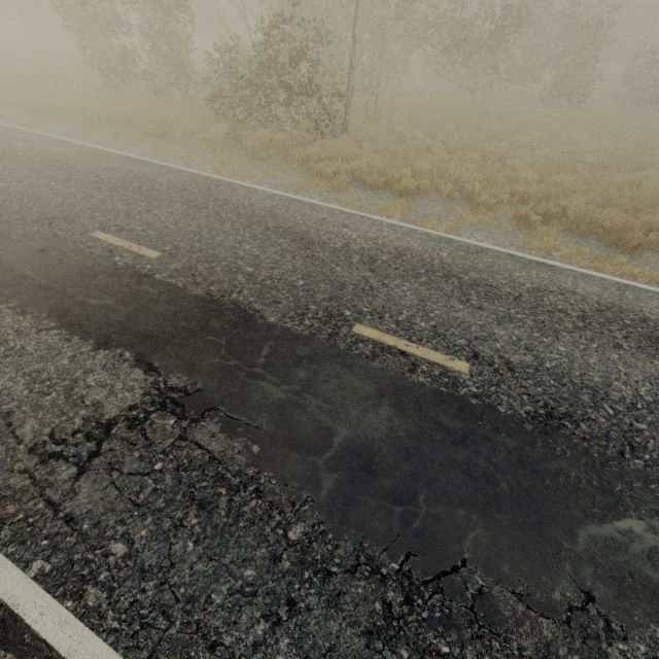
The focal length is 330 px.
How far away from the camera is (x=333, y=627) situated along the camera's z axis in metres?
2.29

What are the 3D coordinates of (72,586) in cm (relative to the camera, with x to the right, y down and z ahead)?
(-187, 187, 240)

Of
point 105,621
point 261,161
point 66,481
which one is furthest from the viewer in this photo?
point 261,161

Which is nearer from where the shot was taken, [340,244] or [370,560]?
[370,560]

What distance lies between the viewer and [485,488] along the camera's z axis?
117 inches

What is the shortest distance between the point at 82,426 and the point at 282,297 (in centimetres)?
274

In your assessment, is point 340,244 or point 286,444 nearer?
point 286,444

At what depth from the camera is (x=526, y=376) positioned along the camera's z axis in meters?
3.95

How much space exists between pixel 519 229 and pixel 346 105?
25.0 feet

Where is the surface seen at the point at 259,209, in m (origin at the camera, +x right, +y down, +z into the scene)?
(-1.48, -2.55, 7.01)

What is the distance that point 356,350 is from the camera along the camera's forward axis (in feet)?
13.5

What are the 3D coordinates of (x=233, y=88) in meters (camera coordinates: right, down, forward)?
(-3.30, -8.28, 11.30)

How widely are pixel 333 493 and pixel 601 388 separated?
3.40 metres

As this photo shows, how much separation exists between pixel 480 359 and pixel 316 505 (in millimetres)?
2617

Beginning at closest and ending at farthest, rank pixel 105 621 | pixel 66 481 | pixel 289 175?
pixel 105 621, pixel 66 481, pixel 289 175

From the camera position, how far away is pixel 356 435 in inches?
129

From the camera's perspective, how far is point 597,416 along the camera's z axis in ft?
11.7

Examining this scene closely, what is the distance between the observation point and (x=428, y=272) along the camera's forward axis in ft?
18.2

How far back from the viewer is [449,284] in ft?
17.4

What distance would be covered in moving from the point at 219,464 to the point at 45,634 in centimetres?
146

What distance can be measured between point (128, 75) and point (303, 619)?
2111 centimetres

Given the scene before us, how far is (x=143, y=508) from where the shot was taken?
109 inches

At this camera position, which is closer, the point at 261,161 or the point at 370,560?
the point at 370,560
